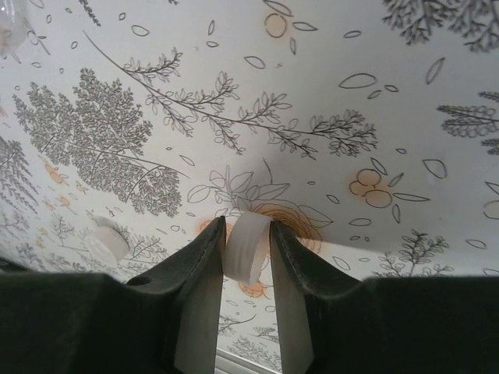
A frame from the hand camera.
so is the small round whitish screw cap seen at (104, 243) left of the tool tip or what
A. No
B. Yes
Answer: B
How much farther forward along the tool axis is the small round whitish screw cap seen at (104, 243) than the fingertips?
A. 13 millimetres
B. 6 millimetres
C. 3 millimetres
D. 28 millimetres
Answer: D
